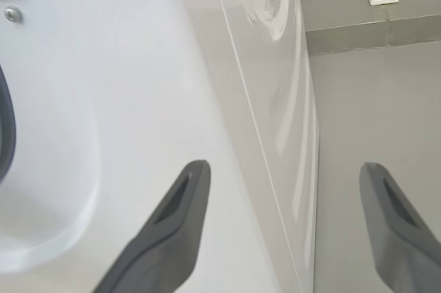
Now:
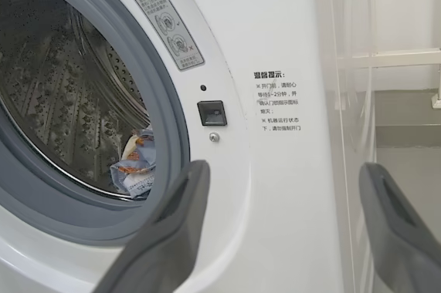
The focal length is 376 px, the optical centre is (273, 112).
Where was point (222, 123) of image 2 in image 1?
out of view
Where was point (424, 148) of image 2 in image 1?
[365, 51]
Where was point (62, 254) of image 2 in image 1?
out of view
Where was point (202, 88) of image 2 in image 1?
out of view
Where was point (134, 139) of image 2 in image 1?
out of view
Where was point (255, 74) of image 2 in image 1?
out of view
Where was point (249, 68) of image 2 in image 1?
out of view
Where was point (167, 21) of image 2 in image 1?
out of view
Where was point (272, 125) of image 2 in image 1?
out of view
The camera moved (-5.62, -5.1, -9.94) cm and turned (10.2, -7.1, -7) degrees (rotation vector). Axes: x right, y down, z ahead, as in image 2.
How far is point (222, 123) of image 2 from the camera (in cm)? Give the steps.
Match in image 1: out of view, so can't triangulate
Depth: about 30.4 cm
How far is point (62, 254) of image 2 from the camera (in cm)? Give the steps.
Match in image 1: out of view, so can't triangulate
Depth: about 45.6 cm
